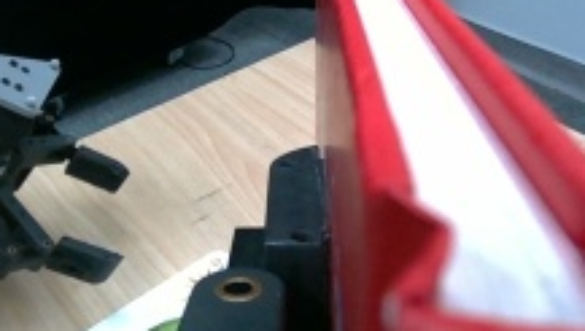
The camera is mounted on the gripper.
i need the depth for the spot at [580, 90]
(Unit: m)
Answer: 1.59 metres
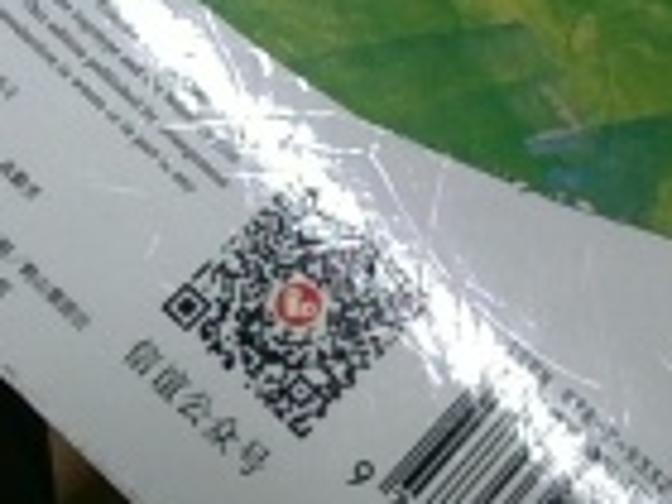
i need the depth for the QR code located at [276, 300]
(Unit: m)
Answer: 0.08 metres
